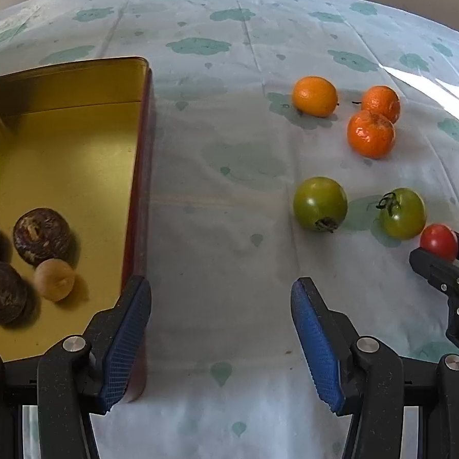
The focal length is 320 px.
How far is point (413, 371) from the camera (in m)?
0.065
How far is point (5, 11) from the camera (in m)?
0.422
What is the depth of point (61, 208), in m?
0.203
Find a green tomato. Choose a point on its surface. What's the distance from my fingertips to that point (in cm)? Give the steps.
Where the fingertips would meet: at (218, 282), depth ≈ 13.1 cm
Green tomato: at (321, 206), depth ≈ 18.1 cm
Ahead = object depth − fingertip depth = 18.1 − 13.1 = 5.0 cm
Right of the fingertips ≈ 6.1 cm
Down from the fingertips ≈ -3.1 cm
Total distance = √(ahead² + right² + down²) = √(5.0² + 6.1² + (-3.1)²) = 8.5 cm
